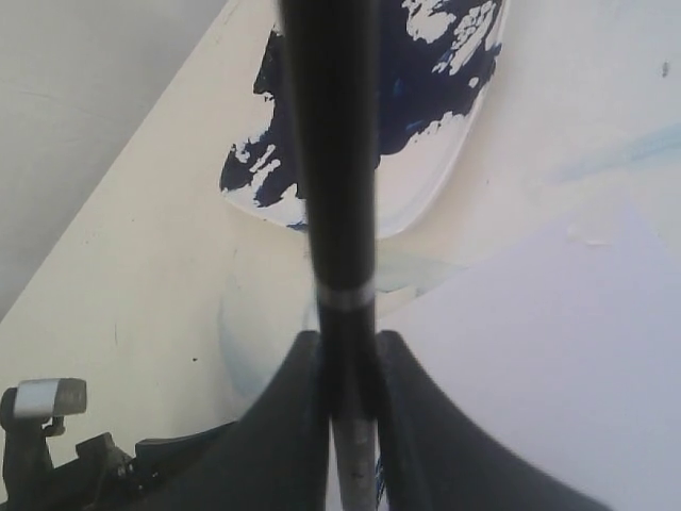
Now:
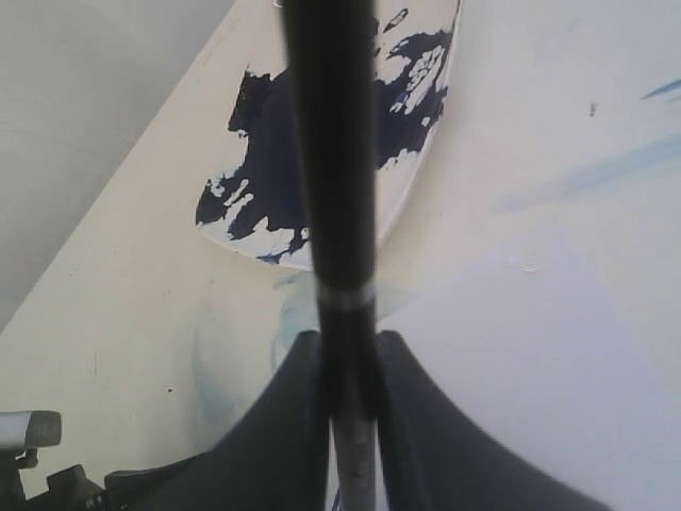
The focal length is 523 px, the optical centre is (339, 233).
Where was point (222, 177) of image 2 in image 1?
[248, 142]
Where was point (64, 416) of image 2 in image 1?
[88, 384]
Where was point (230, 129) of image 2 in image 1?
[255, 91]
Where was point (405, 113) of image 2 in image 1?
[450, 73]
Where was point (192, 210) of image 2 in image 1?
[215, 175]
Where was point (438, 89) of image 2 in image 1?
[489, 48]
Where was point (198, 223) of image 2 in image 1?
[223, 189]
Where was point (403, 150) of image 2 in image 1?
[448, 113]
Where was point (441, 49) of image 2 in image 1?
[491, 4]
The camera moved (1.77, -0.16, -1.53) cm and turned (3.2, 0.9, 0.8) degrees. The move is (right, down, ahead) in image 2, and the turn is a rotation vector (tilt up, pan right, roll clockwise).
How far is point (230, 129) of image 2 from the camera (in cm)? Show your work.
Same point in image 1: (255, 91)
Lens distortion: small
Without the rotation = (255, 91) rotated by (-3.2, -0.9, -0.8) degrees = (246, 123)
Parallax in x = 246 − 230 = 16 px
Pixels from centre = 246 − 339 = -93 px
Depth = (focal length × move right − pixels from centre × move ahead) / parallax = (523 × 1.77 − (-93) × (-1.53)) / 16 = (925.71 − 142.29) / 16 = 783.42 / 16 = 49.0 cm
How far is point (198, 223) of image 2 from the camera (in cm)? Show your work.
Same point in image 1: (223, 189)
Lens distortion: small
Without the rotation = (223, 189) rotated by (-3.2, -0.9, -0.8) degrees = (214, 220)
Parallax in x = 214 − 198 = 16 px
Pixels from centre = 214 − 339 = -125 px
Depth = (focal length × move right − pixels from centre × move ahead) / parallax = (523 × 1.77 − (-125) × (-1.53)) / 16 = (925.71 − 191.25) / 16 = 734.46 / 16 = 45.9 cm
